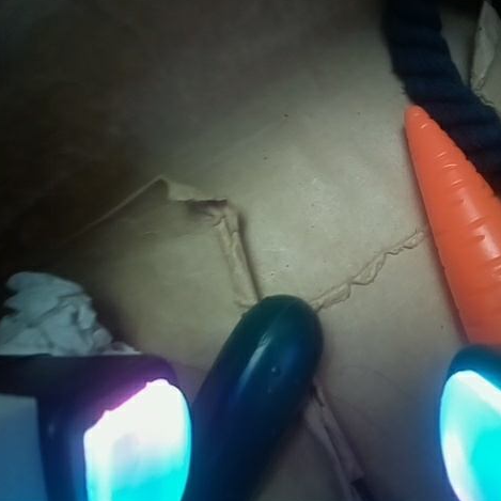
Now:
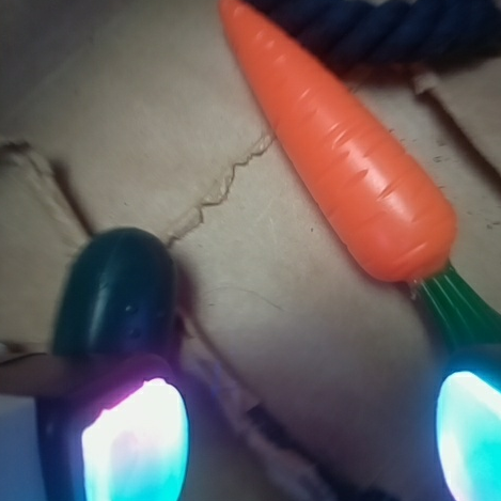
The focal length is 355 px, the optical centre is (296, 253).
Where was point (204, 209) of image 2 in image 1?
[353, 287]
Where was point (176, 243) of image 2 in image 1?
[322, 310]
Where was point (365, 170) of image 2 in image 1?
out of view
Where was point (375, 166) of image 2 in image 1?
out of view
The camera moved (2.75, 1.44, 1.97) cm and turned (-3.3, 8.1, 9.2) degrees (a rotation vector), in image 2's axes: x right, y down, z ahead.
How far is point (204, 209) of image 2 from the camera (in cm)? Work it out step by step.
Same point in image 1: (353, 287)
Lens distortion: small
With the camera's turn undone = (353, 287) rotated by (3.3, -8.1, -9.2) degrees = (305, 261)
Parallax in x = 305 - 204 = 101 px
Pixels from centre = 305 - 296 = 9 px
Depth = (focal length * move right - pixels from centre * move ahead) / parallax = (355 * 2.75 - 9 * 1.97) / 101 = (976.25 - 17.73) / 101 = 958.52 / 101 = 9.5 cm
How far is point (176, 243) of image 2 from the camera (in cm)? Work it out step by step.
Same point in image 1: (322, 310)
Lens distortion: small
With the camera's turn undone = (322, 310) rotated by (3.3, -8.1, -9.2) degrees = (279, 288)
Parallax in x = 279 - 176 = 103 px
Pixels from centre = 279 - 296 = -17 px
Depth = (focal length * move right - pixels from centre * move ahead) / parallax = (355 * 2.75 - (-17) * 1.97) / 103 = (976.25 - (-33.49)) / 103 = 1009.74 / 103 = 9.8 cm
